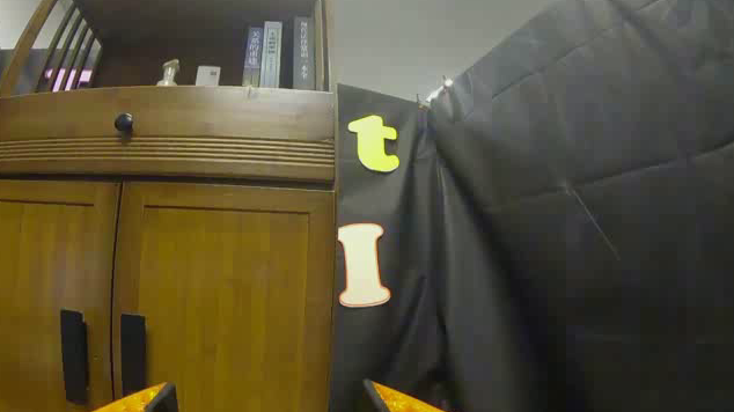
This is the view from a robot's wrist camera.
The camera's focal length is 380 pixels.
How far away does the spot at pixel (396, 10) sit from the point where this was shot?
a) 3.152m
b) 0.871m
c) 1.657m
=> c
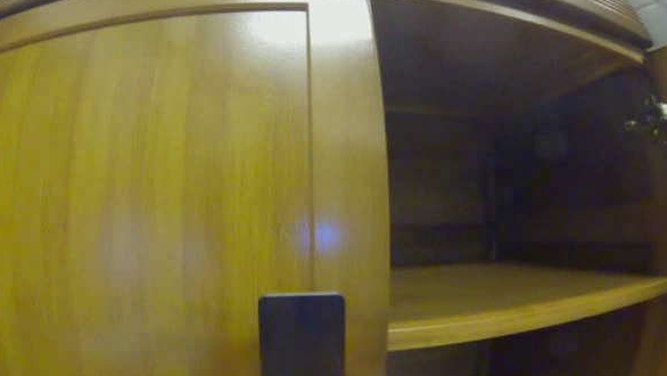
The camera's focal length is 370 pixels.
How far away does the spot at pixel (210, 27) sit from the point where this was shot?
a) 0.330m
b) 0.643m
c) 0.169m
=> c
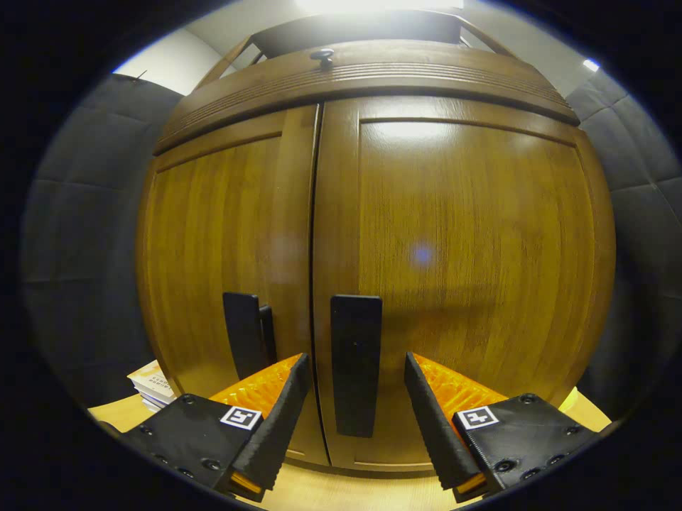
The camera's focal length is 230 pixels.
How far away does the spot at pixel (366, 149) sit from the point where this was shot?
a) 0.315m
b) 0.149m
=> b
